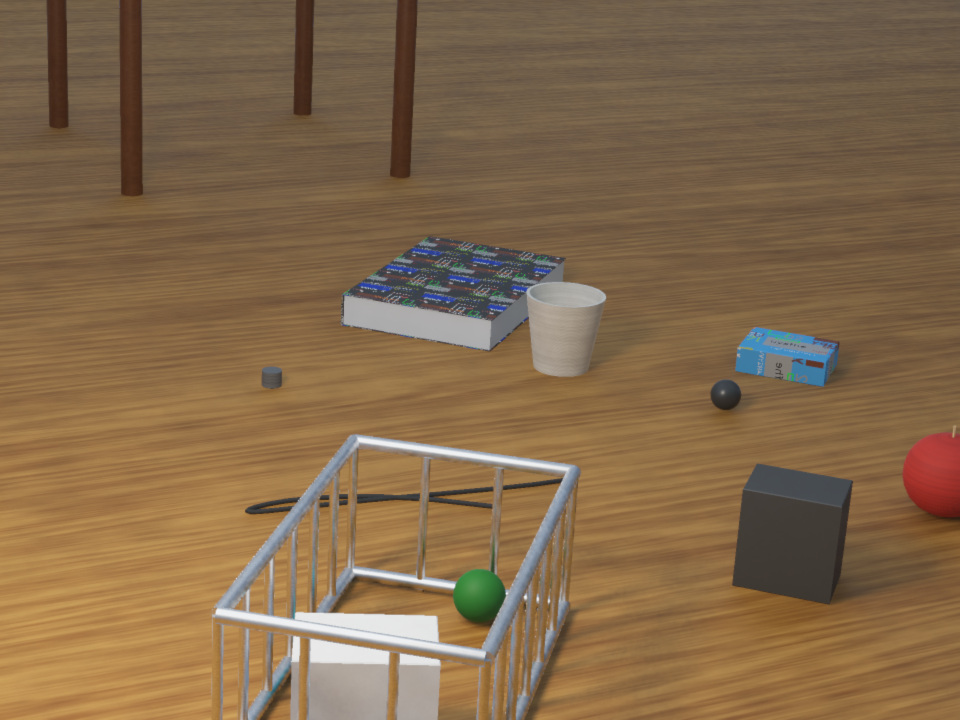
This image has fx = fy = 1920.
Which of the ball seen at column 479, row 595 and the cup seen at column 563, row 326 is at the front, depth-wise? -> It looks like the ball is nearer.
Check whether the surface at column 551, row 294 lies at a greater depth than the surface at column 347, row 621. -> yes
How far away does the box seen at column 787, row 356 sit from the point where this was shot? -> Depth: 1.96 m.
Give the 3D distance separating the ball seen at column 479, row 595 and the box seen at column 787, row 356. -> Looks like 0.65 m.
